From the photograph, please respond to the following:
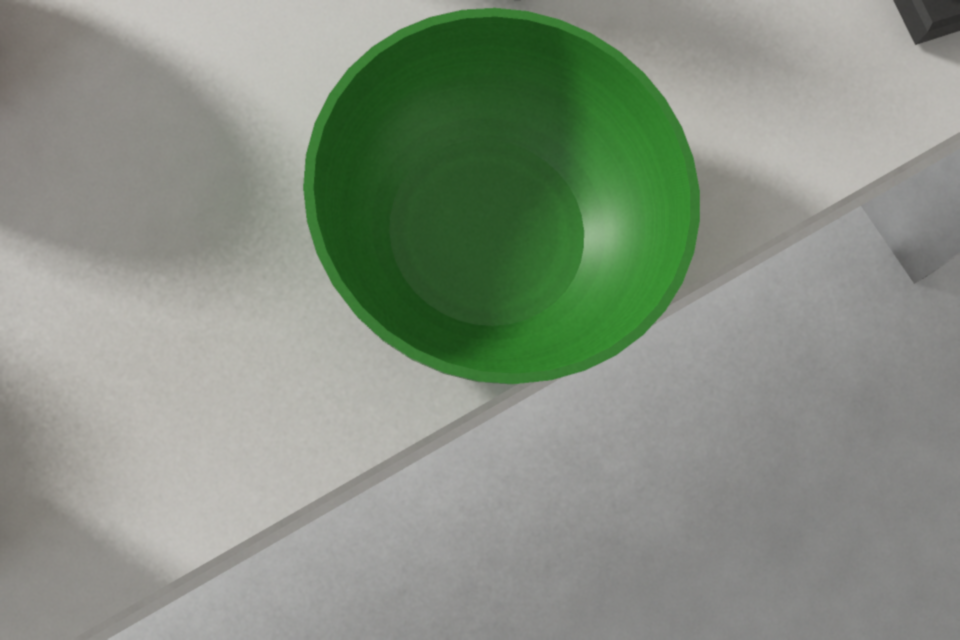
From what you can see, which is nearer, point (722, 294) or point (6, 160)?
point (6, 160)

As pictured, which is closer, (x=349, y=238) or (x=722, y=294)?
(x=349, y=238)

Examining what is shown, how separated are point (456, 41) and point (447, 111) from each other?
0.025 m

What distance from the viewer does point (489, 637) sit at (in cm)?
107.1

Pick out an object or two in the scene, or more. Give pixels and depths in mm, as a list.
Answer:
- bowl [501,196]: 453 mm

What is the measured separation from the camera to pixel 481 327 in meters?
0.438

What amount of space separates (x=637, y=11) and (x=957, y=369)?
79.7 centimetres

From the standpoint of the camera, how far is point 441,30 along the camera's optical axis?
0.428 m

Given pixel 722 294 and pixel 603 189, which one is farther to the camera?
pixel 722 294

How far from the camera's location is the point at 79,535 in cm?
41.0

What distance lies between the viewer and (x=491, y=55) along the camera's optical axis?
0.442m

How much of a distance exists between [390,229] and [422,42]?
59 millimetres

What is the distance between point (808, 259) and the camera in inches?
47.02

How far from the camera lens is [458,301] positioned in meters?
0.441

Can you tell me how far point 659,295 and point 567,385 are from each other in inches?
28.49

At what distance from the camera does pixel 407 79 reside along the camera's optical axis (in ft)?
1.437

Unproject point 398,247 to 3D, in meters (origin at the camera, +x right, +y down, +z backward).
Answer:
(-0.026, -0.023, -0.443)

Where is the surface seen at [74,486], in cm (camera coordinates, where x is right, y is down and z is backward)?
(-11.9, 4.9, -41.4)
